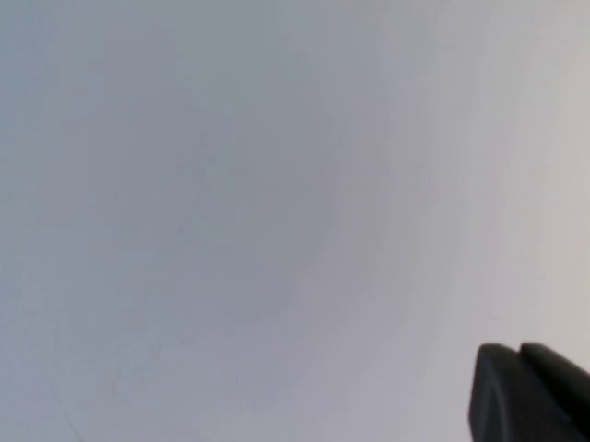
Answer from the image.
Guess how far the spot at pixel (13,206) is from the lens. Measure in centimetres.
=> About 42 cm from the camera.
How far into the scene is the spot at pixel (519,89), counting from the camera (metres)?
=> Roughly 0.42 m.
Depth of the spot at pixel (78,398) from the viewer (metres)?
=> It's about 0.44 m away.
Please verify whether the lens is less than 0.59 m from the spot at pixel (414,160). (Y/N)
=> Y
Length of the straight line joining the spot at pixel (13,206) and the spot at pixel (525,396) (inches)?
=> I get 16 in.
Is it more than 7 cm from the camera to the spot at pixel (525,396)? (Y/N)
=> Y
